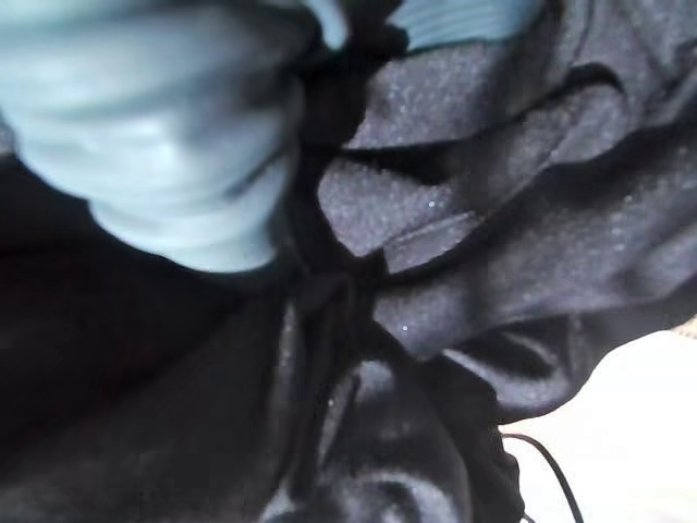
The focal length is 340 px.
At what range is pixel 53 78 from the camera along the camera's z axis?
7.6cm

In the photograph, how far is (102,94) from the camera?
3.02 inches

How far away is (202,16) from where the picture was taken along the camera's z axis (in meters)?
0.074
